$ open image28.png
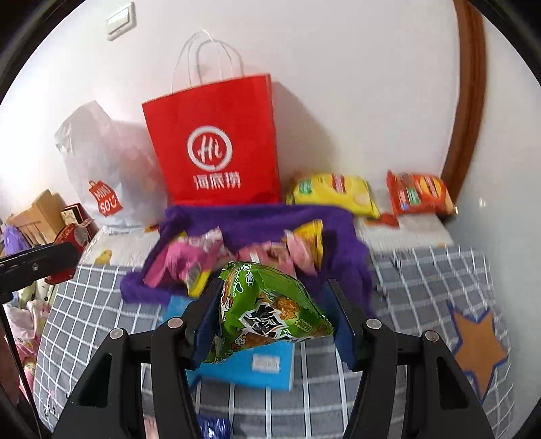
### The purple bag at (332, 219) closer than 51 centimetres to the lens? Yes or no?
Yes

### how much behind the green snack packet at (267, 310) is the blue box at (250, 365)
8.2 centimetres more distance.

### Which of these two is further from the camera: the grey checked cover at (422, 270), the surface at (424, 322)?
The grey checked cover at (422, 270) is farther.

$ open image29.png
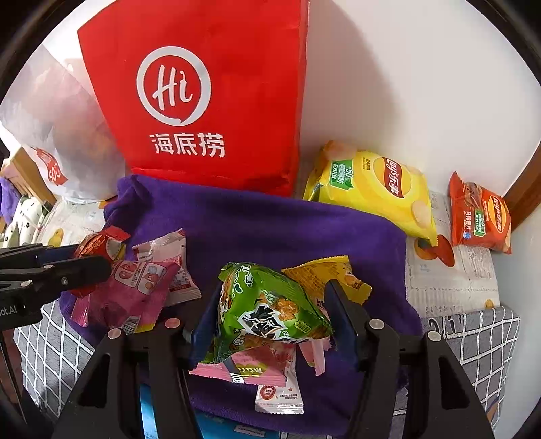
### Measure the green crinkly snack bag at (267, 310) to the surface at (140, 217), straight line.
Best guess: 24.0 centimetres.

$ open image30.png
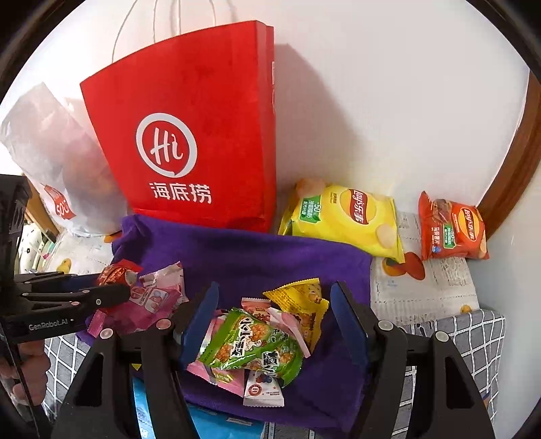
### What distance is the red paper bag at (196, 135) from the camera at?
17.9 centimetres from the camera.

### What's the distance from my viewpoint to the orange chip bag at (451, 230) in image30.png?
It's about 26.6 centimetres away.

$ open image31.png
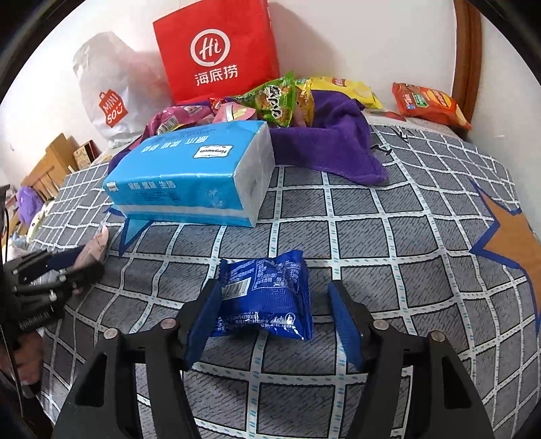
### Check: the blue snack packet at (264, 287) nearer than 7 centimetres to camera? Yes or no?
No

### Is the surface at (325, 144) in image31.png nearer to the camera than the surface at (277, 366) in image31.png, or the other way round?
It's the surface at (277, 366) in image31.png.

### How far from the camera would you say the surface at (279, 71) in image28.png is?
I'd say 31.8 centimetres.

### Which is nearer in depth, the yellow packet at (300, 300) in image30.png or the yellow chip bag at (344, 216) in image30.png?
Pretty sure it's the yellow packet.

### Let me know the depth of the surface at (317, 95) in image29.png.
Roughly 22.0 centimetres from the viewpoint.

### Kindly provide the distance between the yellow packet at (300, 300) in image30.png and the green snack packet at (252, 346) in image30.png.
~6.7 centimetres

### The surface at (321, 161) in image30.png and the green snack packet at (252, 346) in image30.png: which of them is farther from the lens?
The surface at (321, 161) in image30.png is the farther one.

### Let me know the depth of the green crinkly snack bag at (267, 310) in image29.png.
It's roughly 8.0 centimetres from the lens.

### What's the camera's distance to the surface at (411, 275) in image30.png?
About 26.2 centimetres from the camera.

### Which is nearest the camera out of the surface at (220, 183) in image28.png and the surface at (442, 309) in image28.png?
Looks like the surface at (442, 309) in image28.png.

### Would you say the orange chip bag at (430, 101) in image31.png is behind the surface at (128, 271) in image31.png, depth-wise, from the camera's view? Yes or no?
Yes

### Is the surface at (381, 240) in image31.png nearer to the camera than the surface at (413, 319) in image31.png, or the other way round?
Going with the surface at (413, 319) in image31.png.

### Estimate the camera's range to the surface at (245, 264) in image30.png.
It's roughly 26.2 centimetres from the lens.

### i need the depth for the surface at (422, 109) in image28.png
Approximately 33.0 centimetres.

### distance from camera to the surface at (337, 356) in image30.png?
The camera is 17.5 centimetres from the surface at (337, 356) in image30.png.

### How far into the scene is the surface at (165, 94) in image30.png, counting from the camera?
The camera is 14.5 centimetres from the surface at (165, 94) in image30.png.

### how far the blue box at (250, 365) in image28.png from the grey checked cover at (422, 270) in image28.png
Just about 30.4 centimetres.

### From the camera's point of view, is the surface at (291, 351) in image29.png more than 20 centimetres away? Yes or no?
No

